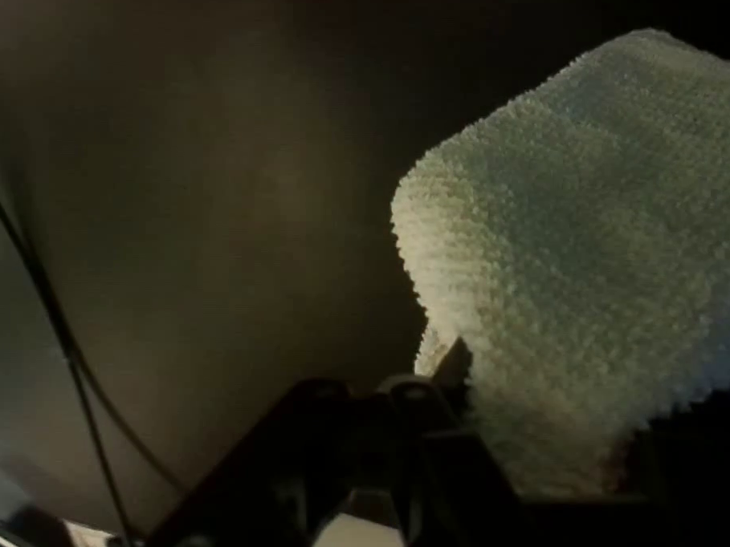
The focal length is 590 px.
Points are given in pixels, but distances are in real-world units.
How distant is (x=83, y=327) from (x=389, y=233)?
34.2 cm

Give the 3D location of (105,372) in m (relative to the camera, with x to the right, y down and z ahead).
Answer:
(-0.247, 0.095, 0.570)

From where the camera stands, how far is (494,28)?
304 millimetres

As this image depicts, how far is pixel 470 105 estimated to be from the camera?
324mm

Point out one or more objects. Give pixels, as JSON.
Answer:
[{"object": "black cable", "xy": [53, 311]}, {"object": "cloth", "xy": [617, 223]}]

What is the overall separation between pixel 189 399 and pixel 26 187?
0.230 metres

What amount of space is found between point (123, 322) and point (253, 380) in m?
0.139

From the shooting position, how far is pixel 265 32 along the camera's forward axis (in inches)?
14.36

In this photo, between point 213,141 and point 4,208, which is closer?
point 213,141

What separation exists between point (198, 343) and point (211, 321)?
3.0 cm

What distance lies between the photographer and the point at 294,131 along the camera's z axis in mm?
381

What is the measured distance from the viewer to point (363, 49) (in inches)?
13.39

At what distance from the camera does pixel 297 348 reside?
44.8cm

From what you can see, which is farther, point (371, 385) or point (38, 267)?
point (38, 267)

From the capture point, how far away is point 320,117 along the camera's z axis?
0.369 m

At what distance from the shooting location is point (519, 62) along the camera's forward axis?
30.5cm

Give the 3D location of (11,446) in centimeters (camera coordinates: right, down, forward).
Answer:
(-41.1, 20.2, 70.0)
